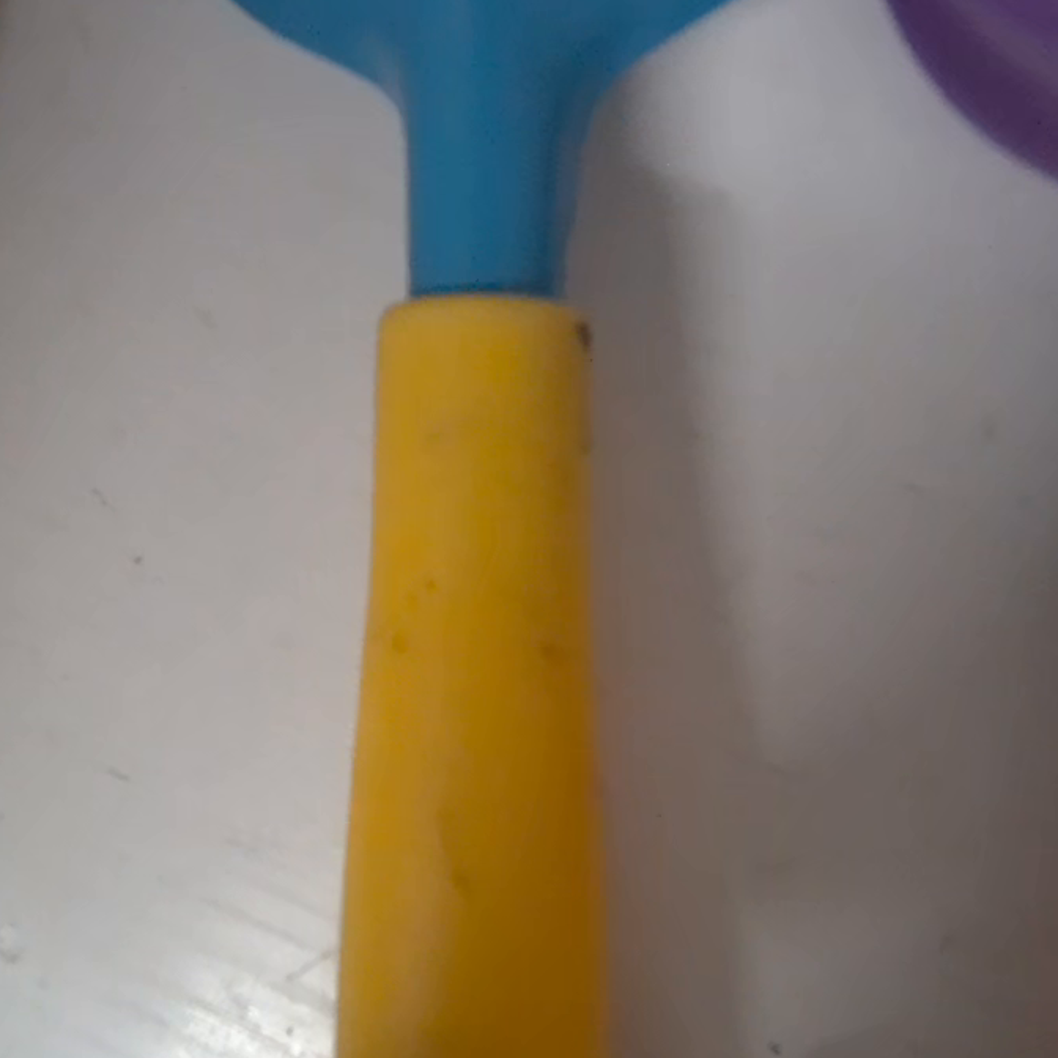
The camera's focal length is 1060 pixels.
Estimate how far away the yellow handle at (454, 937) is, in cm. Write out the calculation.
Real size ≈ 2.0 cm
Opposite edges: (342, 935), (602, 941)
Size in the image = sqrt((602 - 342)^2 + (941 - 935)^2) = 260 px
Depth = focal length * real size / size in the image = 1060 * 2.0 / 260 = 8.2 cm
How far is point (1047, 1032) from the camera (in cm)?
9.4
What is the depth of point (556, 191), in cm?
8.6
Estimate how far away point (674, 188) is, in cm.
9.3
